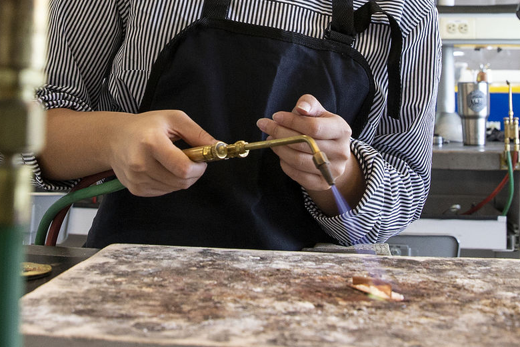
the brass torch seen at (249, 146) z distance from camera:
32 inches
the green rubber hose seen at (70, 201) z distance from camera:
39 inches
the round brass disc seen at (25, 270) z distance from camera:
32 inches
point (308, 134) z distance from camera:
36 inches
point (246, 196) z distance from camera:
42 inches
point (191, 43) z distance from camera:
42 inches
